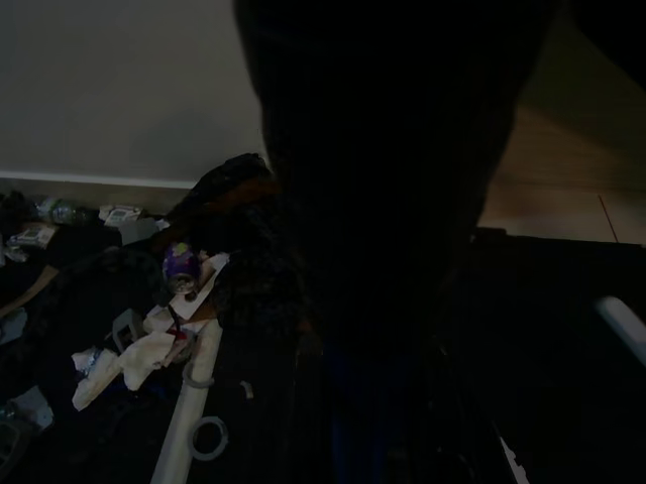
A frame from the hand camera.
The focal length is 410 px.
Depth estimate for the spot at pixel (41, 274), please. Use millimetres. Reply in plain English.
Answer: Relative to the camera, the spot at pixel (41, 274) sits at a depth of 510 mm.
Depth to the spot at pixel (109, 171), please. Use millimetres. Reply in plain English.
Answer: The spot at pixel (109, 171) is at a depth of 532 mm.
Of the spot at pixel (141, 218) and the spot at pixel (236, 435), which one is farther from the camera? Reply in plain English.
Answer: Of the spot at pixel (236, 435) and the spot at pixel (141, 218), the more distant from the viewpoint is the spot at pixel (141, 218).
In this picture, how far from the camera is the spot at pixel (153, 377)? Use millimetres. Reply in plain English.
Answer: The spot at pixel (153, 377) lies at roughly 432 mm from the camera.
